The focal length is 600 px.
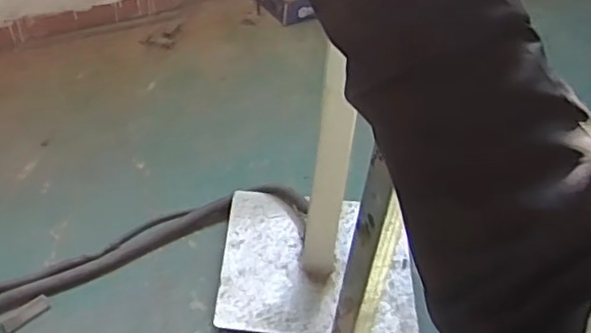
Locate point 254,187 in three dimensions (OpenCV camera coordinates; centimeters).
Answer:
(-9.8, 4.9, 143.0)

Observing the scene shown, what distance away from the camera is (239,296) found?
4.012 feet

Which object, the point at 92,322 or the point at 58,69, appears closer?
the point at 92,322

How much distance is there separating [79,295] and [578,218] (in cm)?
113.7

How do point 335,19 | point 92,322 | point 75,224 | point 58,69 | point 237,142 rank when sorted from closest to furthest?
1. point 335,19
2. point 92,322
3. point 75,224
4. point 237,142
5. point 58,69

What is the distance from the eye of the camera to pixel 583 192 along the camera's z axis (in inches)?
11.98

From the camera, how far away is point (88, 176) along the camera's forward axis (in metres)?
1.514

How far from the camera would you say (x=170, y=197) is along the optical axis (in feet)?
4.826

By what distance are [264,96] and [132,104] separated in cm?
40.4

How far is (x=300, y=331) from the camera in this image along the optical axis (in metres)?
1.183

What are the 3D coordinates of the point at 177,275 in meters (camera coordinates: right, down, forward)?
(-0.261, 0.240, 1.317)

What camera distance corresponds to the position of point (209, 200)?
1.443 metres

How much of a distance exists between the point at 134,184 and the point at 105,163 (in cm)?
12.0

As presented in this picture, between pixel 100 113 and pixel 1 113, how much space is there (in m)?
0.302

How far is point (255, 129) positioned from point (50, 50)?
0.805m

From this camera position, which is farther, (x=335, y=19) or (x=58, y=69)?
(x=58, y=69)

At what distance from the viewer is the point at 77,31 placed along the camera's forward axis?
6.438 ft

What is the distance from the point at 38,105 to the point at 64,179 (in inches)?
14.49

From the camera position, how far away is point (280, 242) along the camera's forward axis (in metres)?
1.341

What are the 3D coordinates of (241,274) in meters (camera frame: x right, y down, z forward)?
(-0.116, 0.228, 1.284)

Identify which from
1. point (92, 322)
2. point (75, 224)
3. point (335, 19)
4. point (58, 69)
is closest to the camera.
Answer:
point (335, 19)

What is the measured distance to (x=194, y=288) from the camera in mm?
1296

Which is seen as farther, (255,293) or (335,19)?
(255,293)
